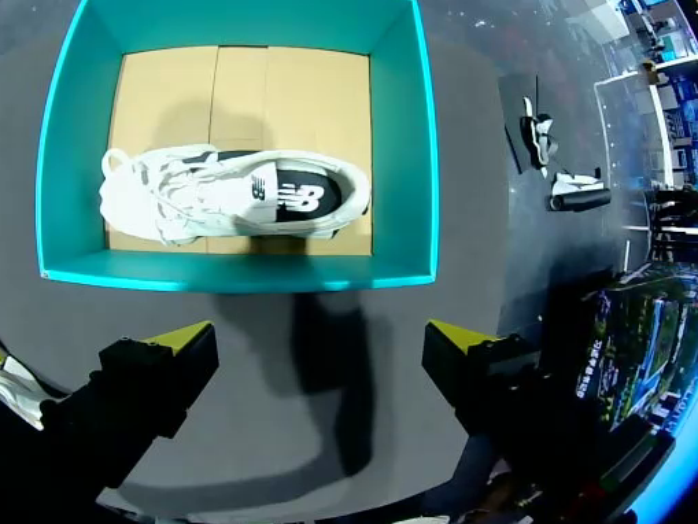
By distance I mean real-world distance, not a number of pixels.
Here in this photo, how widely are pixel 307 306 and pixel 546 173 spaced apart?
194.1cm

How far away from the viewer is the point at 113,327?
11.52 inches

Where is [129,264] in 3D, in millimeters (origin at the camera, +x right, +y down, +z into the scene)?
(-211, 9, 225)

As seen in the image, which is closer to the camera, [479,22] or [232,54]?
[232,54]

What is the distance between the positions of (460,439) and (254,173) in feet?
2.196

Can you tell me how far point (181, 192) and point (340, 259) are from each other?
190mm

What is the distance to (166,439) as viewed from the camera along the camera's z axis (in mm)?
339

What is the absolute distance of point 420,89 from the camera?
0.786ft

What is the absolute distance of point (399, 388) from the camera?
449 mm

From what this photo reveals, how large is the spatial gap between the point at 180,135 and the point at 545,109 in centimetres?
225.4

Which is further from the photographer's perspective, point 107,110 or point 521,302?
point 521,302

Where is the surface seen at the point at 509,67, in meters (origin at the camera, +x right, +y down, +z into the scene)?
(1.118, -1.214, 1.391)

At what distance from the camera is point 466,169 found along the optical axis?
16.71 inches

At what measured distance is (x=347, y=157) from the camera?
35.5 cm

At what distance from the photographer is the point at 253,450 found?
0.387 metres

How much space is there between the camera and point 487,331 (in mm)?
494

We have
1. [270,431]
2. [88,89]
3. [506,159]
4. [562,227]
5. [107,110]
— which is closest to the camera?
[88,89]
